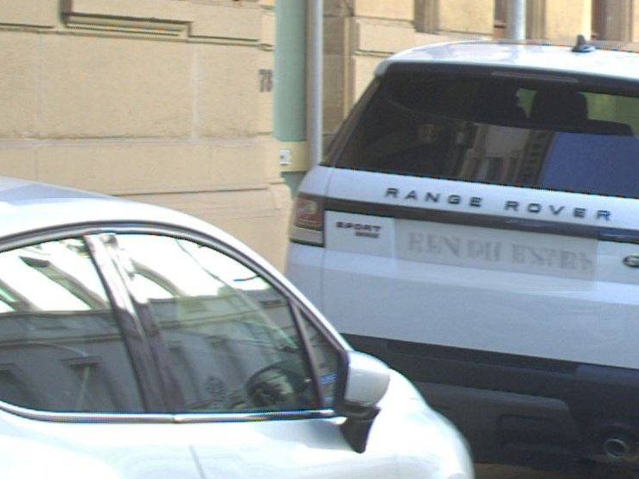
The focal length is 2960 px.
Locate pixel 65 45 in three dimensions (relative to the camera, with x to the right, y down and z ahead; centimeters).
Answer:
(-110, -83, 1292)

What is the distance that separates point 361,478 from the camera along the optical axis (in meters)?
6.79

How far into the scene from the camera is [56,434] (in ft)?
18.5

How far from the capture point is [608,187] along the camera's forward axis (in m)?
9.92

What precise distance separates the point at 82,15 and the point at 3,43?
715 mm

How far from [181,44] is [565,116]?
13.5 ft

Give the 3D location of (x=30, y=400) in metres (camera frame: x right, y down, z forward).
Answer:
(-0.53, 0.30, 5.54)

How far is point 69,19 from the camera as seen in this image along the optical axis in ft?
42.2

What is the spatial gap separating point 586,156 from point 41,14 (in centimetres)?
341

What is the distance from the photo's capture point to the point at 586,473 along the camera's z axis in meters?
10.2

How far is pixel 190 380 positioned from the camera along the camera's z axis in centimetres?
616

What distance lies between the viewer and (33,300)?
5.80 meters

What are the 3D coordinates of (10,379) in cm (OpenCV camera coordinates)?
(-57, 26, 555)

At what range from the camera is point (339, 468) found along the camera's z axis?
22.2 feet

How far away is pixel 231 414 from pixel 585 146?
3.88 m

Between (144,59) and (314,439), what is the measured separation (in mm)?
7130

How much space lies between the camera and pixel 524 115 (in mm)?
10162
